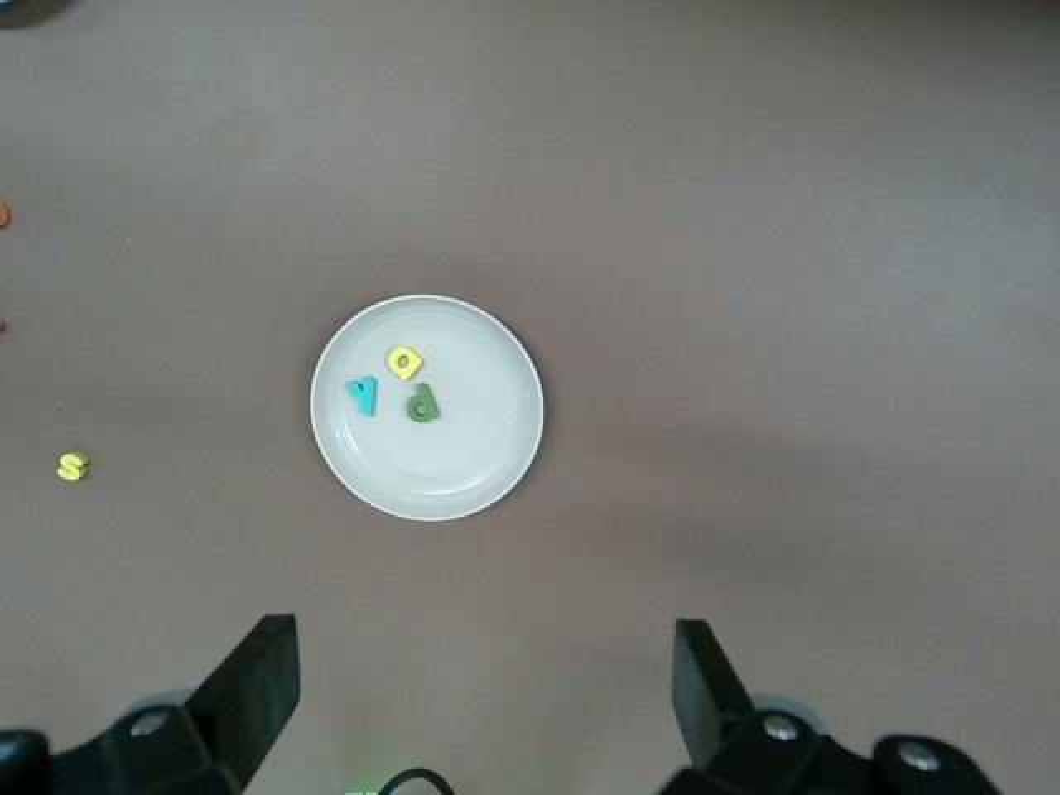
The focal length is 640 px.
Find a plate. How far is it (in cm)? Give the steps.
Pixel: (433, 454)
Edge pixels: (310, 408), (542, 408)
Apparent size = 542 - 310 = 232 px
Actual size ≈ 19.9 cm
Depth = focal length × actual size / apparent size = 640 × 19.9 / 232 = 54.9 cm
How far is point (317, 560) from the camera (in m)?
0.604
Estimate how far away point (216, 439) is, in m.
0.577
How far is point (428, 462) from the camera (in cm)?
57.8
